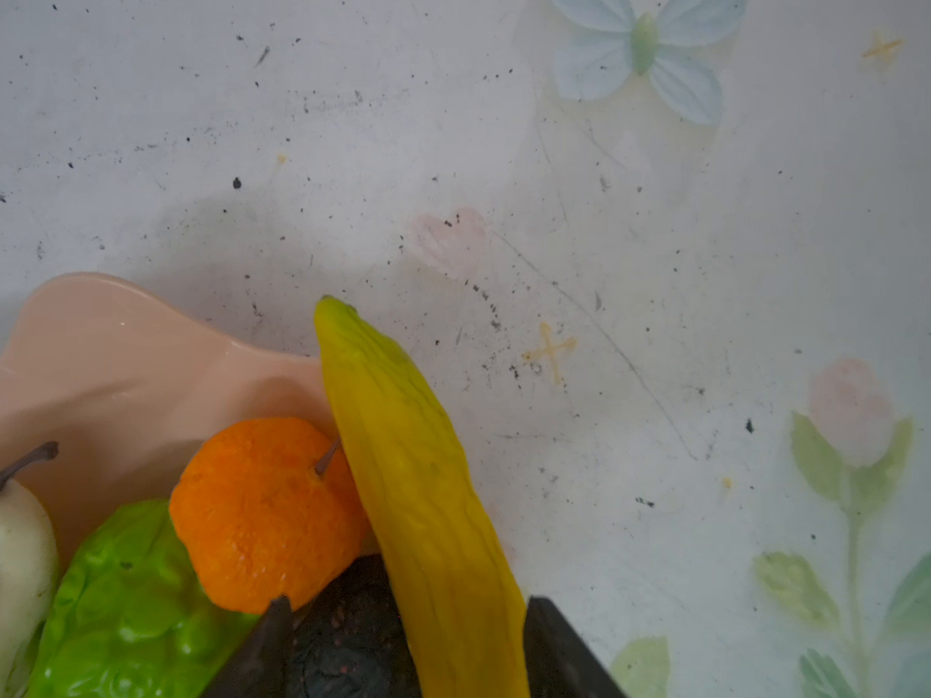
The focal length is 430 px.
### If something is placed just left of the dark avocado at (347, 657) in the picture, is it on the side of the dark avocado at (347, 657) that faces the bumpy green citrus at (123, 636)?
Yes

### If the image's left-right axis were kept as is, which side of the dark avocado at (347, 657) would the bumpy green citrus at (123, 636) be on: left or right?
Left

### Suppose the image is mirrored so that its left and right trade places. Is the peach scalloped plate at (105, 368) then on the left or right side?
Right

